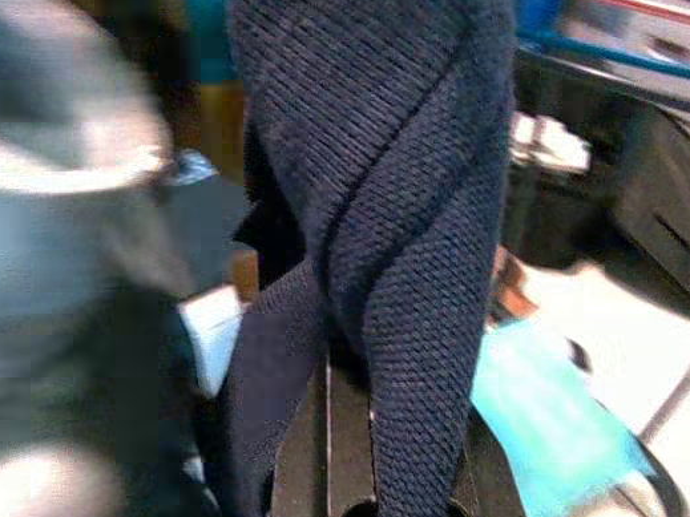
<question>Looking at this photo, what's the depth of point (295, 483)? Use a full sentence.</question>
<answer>The distance between the lens and point (295, 483) is 6.5 centimeters.</answer>
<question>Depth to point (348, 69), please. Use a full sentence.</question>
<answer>The camera sees point (348, 69) at a depth of 6.2 centimeters.</answer>
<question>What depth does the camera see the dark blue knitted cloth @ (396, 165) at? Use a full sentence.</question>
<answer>The z-distance from the camera to the dark blue knitted cloth @ (396, 165) is 6.6 centimeters.</answer>
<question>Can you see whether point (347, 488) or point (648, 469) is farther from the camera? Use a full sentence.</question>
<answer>Looking at point (347, 488) and point (648, 469), the one further back is point (648, 469).</answer>
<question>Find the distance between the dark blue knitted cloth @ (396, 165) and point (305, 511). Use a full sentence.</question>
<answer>The 3D distance between the dark blue knitted cloth @ (396, 165) and point (305, 511) comes to 4.2 centimeters.</answer>
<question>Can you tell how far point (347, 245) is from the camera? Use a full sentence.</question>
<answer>The camera sees point (347, 245) at a depth of 6.9 centimeters.</answer>
